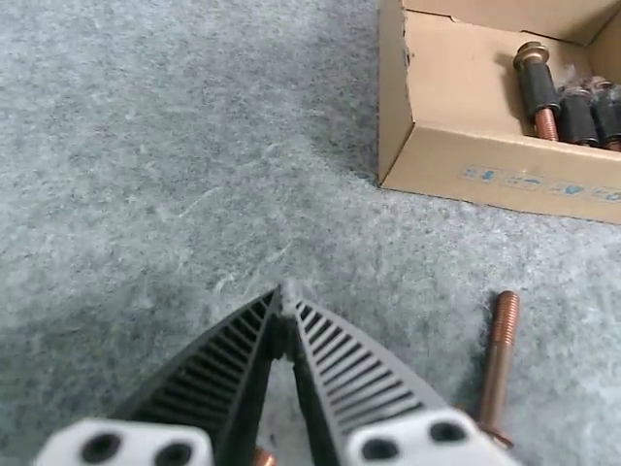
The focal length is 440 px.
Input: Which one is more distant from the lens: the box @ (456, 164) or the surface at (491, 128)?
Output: The surface at (491, 128).
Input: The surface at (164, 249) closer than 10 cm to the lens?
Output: No.
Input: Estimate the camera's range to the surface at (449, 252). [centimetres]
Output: 21.7 cm.
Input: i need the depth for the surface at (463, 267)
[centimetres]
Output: 21.4 cm.
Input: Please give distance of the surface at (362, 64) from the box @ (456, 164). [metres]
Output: 0.105 m.
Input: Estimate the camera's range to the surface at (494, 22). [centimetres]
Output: 30.1 cm.
